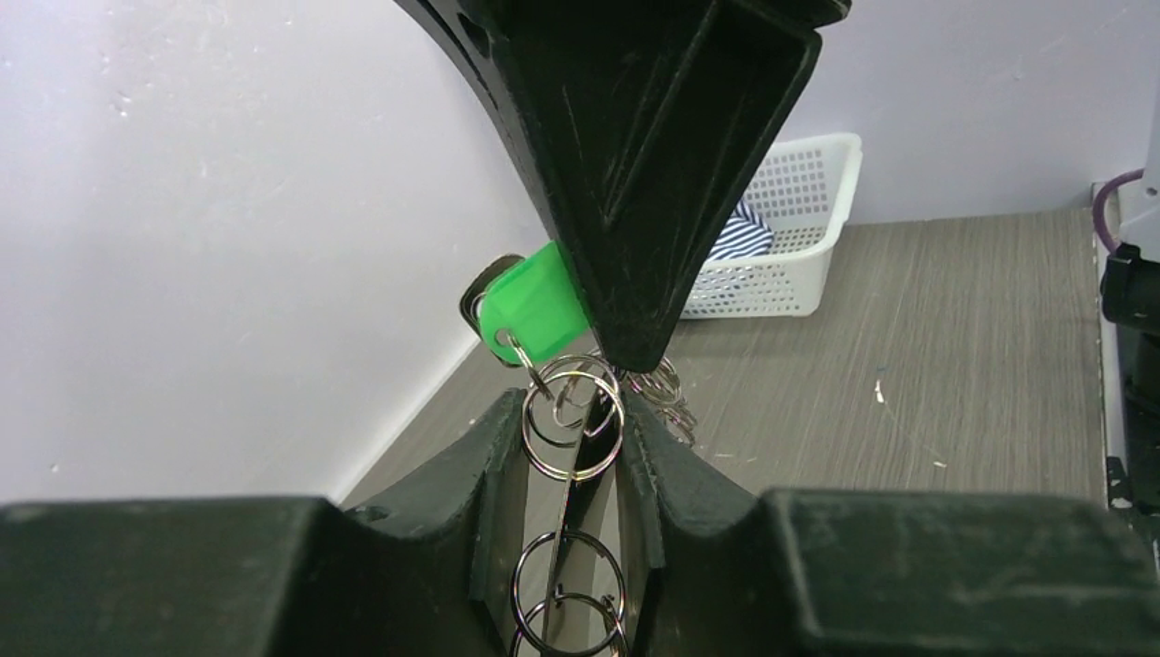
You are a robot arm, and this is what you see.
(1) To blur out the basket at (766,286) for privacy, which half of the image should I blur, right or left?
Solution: Right
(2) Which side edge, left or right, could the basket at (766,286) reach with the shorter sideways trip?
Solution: Right
